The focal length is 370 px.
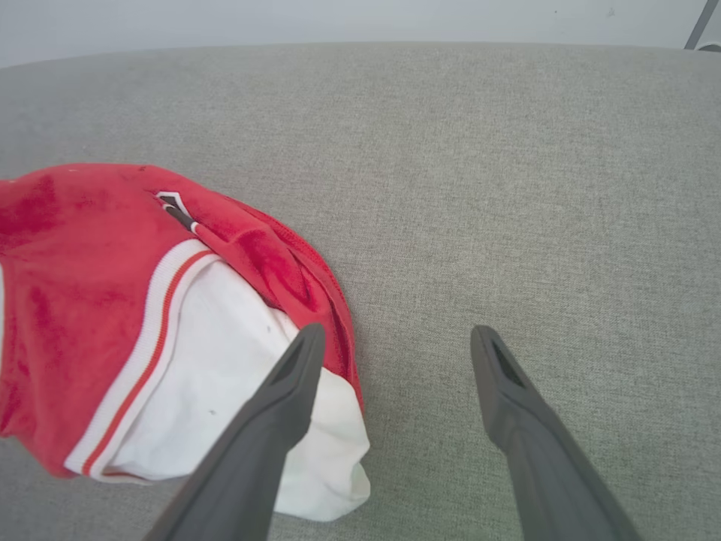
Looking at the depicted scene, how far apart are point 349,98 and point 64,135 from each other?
252 millimetres

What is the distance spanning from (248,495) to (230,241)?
0.134 m

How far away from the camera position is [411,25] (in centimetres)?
50.5

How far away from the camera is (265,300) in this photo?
174 mm

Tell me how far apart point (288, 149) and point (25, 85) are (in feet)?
1.264

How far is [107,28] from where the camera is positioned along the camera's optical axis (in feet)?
2.044

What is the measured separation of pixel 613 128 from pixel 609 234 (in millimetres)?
93

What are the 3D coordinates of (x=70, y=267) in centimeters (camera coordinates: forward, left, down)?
(18.1, 13.4, -0.1)

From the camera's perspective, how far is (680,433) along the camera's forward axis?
142 millimetres

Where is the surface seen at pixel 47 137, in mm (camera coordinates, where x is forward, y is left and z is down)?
(348, 275, -117)

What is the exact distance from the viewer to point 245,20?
558 millimetres

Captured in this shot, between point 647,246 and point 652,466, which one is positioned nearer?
point 652,466

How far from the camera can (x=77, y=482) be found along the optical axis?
0.186 metres

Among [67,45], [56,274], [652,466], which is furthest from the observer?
[67,45]

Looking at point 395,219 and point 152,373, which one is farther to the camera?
point 395,219

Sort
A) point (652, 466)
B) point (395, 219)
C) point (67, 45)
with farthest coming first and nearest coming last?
point (67, 45), point (395, 219), point (652, 466)

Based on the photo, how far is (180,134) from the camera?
1.008 ft

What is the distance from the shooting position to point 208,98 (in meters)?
0.335

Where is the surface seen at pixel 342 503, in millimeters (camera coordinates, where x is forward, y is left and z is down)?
(134, 7, 88)

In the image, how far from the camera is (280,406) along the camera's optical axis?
3.09 inches

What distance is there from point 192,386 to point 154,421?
1.9 centimetres

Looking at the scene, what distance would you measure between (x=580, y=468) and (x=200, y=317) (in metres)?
0.157

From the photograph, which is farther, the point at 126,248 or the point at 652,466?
the point at 126,248
